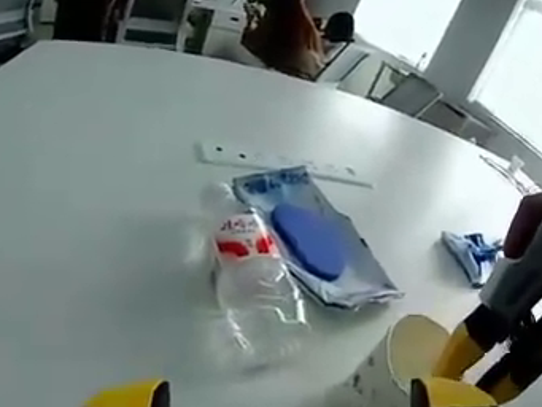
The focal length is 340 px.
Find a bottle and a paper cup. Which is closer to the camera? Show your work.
Bottle: pixel (261, 326), depth ≈ 23.8 cm
Paper cup: pixel (406, 356), depth ≈ 21.3 cm
Comparison: 21.3 < 23.8
Answer: paper cup
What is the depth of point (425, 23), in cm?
284.5
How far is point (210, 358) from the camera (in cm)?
23.3
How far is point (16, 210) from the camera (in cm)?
24.8
